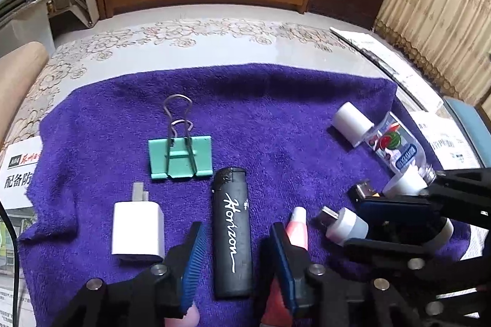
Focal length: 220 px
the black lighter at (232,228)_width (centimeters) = 2.1
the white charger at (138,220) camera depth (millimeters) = 101
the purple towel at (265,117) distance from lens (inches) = 7.3
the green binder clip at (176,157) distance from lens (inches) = 5.4
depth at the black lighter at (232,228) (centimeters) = 12.1
